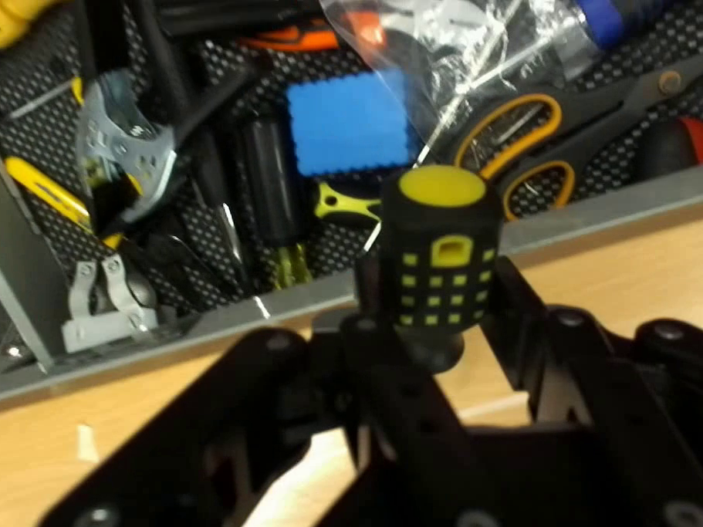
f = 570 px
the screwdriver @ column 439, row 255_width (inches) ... 1.1
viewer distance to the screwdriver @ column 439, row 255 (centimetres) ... 14.2
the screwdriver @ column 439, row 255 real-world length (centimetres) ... 4.6
